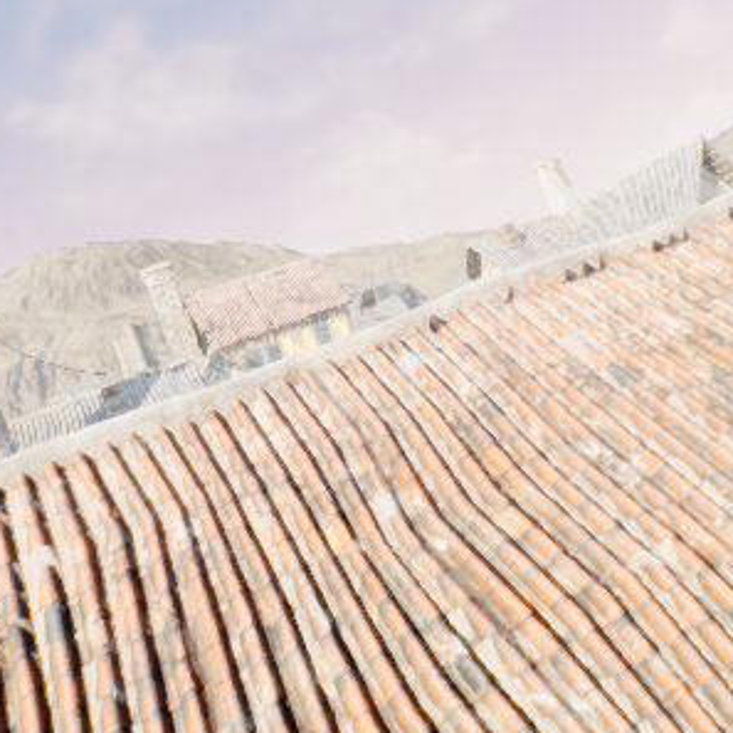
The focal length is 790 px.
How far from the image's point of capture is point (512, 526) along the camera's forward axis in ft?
15.4

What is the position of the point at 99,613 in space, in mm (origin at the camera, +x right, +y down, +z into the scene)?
(-1445, 1322, 4282)

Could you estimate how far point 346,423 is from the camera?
17.5ft

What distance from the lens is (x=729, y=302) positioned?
20.4ft

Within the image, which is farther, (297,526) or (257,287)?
(257,287)

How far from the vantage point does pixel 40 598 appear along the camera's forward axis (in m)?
4.40

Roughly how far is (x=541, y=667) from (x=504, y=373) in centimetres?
223

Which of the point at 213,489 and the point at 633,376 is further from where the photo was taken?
the point at 633,376

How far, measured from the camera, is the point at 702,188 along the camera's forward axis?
30.4 meters

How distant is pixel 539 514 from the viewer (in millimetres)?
4750

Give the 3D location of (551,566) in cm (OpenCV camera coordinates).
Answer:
(99, 108, 447)

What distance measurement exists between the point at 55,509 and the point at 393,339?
8.72ft

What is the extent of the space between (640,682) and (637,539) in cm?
87

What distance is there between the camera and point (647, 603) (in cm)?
423

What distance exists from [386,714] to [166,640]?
1.19 metres

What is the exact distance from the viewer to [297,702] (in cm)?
395

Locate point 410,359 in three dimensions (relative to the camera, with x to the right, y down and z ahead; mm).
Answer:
(310, -61, 5839)

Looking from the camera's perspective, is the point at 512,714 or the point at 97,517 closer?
the point at 512,714

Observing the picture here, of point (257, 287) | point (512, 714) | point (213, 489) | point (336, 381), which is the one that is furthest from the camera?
point (257, 287)

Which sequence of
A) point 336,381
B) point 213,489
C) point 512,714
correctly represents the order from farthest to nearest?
point 336,381 > point 213,489 > point 512,714

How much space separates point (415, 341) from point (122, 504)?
7.99 feet

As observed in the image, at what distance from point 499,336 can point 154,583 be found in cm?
306

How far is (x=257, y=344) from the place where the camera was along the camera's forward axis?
115 feet
